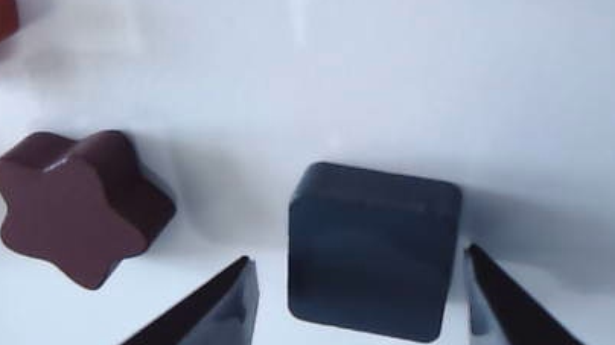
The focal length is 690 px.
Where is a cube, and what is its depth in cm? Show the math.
Position in the image: (372, 250)
Edges: (288, 238), (452, 265)
Apparent size = √((452 - 288)² + (265 - 238)²) = 166 px
Actual size ≈ 3.2 cm
Distance from the camera = focal length × actual size / apparent size = 690 × 3.2 / 166 = 13.3 cm
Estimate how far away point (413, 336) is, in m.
0.142
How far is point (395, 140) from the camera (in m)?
0.133
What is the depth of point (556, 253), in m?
0.141
